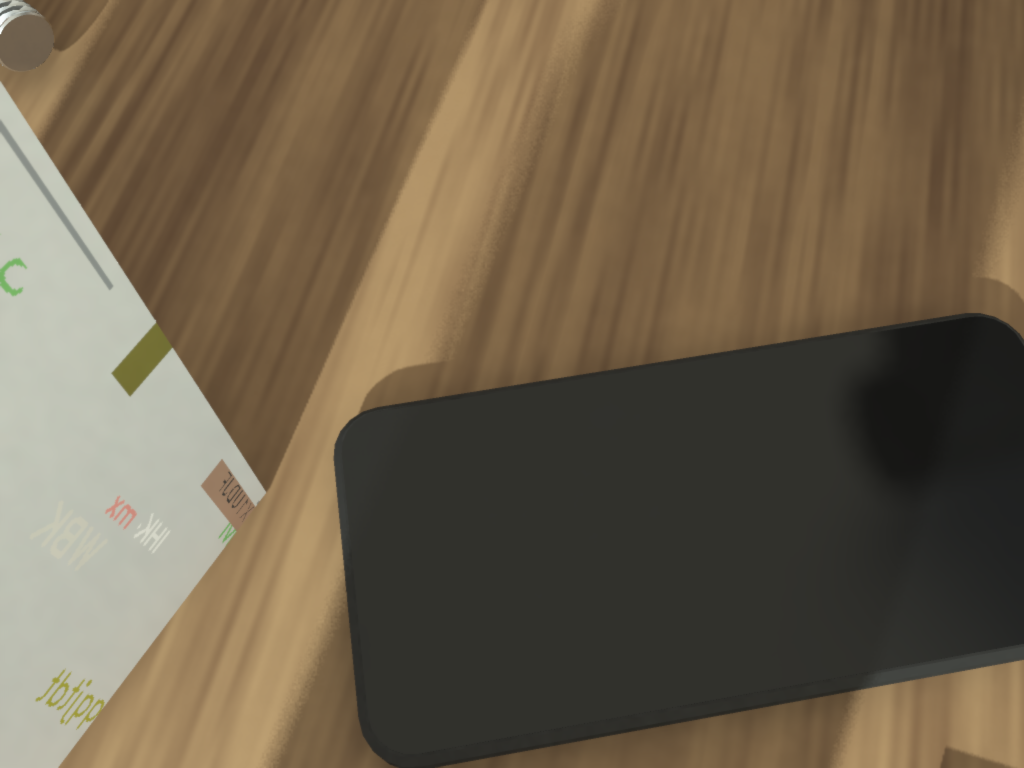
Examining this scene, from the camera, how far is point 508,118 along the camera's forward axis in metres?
0.26

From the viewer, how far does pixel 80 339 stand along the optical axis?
137mm

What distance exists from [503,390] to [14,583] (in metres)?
0.10

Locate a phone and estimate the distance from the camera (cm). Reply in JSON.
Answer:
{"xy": [683, 538], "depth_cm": 19.9}

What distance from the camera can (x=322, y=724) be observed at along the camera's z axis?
19.1 centimetres

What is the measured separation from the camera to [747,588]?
0.19 m

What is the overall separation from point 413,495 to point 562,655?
4.4 cm

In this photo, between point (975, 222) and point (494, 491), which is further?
point (975, 222)

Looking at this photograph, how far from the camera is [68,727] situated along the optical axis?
18.4cm

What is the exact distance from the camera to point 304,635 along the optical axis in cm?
19.9

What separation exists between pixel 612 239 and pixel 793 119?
0.06 meters

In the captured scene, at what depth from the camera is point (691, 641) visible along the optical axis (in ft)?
0.62

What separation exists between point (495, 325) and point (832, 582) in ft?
0.30

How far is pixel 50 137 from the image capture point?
260 mm

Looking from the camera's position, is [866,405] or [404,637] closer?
[404,637]

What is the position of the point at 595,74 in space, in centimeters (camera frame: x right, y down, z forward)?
(2.2, -8.3, 26.7)

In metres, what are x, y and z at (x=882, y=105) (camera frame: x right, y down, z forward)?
(0.096, -0.072, 0.260)

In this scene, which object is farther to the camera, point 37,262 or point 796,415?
point 796,415
